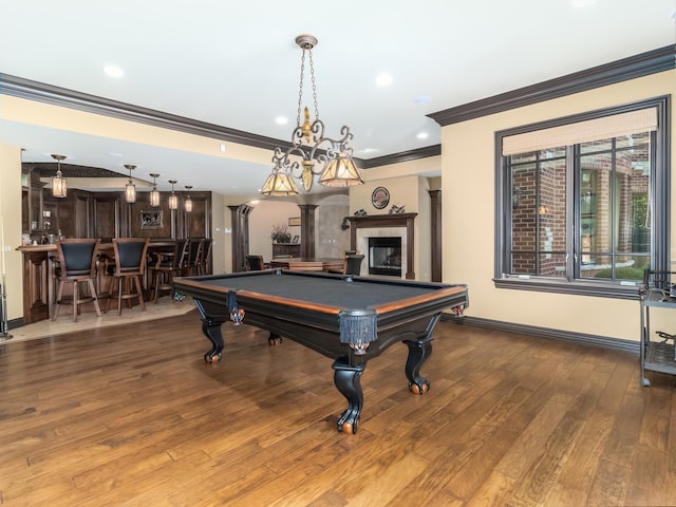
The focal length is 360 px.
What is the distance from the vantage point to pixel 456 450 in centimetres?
189

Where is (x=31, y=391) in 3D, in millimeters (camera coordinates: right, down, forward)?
(-2272, 1021, 2666)

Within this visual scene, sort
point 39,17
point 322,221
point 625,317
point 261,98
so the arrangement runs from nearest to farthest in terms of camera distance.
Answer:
point 39,17 < point 625,317 < point 261,98 < point 322,221

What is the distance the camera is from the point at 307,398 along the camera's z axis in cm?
255

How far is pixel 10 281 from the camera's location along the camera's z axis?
4.59m

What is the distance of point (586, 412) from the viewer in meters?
2.27

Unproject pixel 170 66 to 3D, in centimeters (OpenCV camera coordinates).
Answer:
(-158, -177, 340)

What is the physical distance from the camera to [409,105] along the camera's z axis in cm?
439

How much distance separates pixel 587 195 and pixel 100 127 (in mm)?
5553

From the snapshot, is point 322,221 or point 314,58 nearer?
point 314,58

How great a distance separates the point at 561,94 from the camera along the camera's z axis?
382cm

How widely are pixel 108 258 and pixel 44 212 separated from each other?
3505 mm

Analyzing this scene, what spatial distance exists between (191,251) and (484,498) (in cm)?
645

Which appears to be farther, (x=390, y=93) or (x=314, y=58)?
(x=390, y=93)

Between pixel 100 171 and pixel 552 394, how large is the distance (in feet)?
30.1

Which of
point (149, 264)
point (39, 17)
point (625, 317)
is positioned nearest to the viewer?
point (39, 17)

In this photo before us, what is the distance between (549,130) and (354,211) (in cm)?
425

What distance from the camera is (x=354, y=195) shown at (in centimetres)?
771

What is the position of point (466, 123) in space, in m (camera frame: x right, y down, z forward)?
(1.63, -1.65, 4.56)

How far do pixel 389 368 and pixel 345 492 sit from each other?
1605 millimetres

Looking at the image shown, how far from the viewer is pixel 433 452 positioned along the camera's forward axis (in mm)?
1875

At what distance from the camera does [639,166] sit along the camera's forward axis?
357cm

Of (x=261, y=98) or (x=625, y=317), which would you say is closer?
(x=625, y=317)
